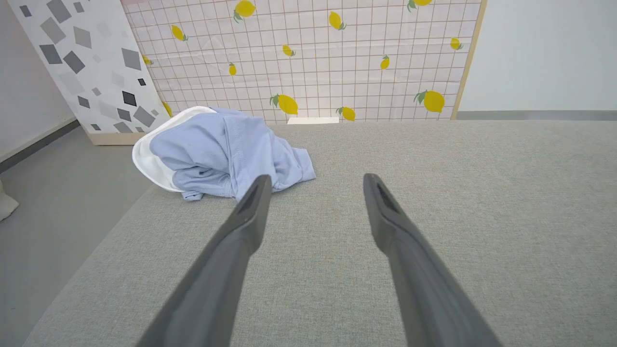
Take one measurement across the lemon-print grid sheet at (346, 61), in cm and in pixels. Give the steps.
Physical size: about 122.9 cm
Endpoints: (146, 61), (465, 61)
Apparent size = 465 - 146 = 319 px
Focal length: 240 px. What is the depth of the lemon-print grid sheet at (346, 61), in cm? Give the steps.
Depth = focal length * physical size / apparent size = 240 * 122.9 / 319 = 92.5 cm
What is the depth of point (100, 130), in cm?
117.5
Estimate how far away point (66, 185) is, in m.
1.014
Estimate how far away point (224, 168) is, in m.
0.327
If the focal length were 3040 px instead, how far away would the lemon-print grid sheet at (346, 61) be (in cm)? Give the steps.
Depth = focal length * physical size / apparent size = 3040 * 122.9 / 319 = 1171.2 cm
